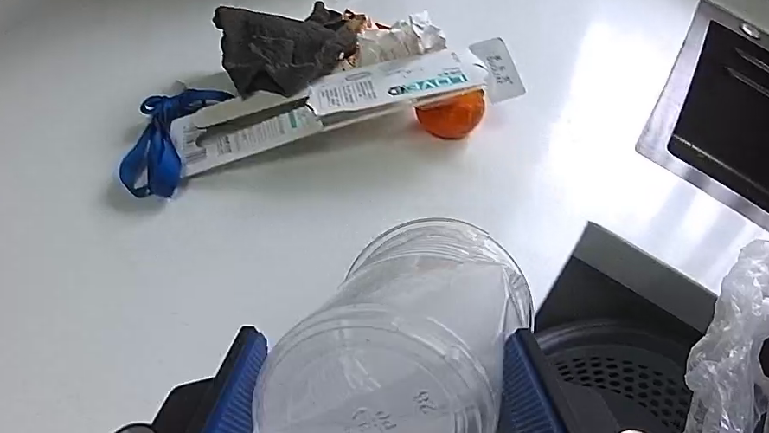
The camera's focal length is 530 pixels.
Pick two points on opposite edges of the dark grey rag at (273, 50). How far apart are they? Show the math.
Physical span: about 9.0 cm
Edge pixels: (222, 52), (356, 47)
Span in the image = sqrt((356 - 222)^2 + (52 - 47)^2) = 134 px
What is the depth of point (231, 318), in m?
0.265
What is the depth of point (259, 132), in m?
0.321
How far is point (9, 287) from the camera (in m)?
0.260
